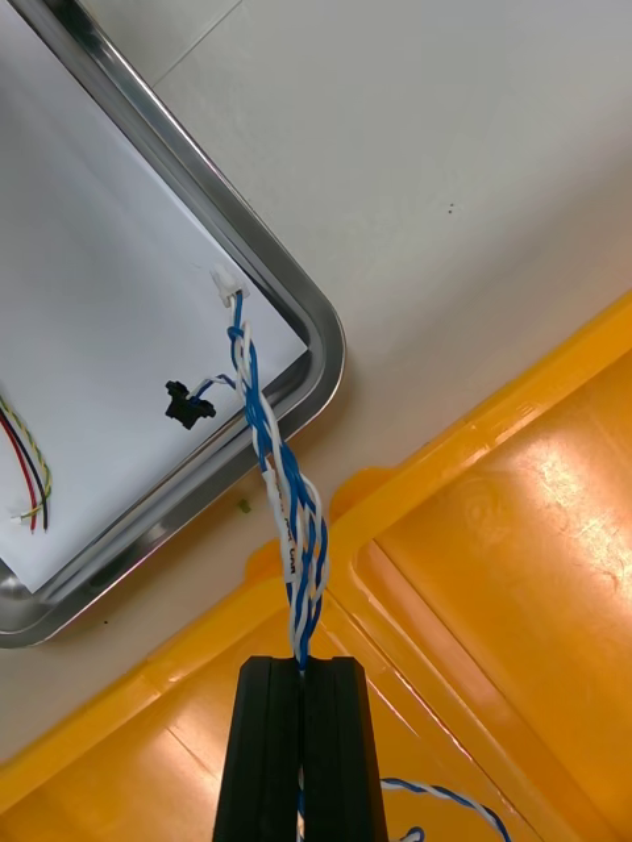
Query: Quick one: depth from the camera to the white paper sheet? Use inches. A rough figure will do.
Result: 11 inches
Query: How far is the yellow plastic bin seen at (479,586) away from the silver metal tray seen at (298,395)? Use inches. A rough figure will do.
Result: 6 inches
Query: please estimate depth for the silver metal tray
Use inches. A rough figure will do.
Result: 10 inches
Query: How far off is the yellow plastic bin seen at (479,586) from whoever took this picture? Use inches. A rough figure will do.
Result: 12 inches
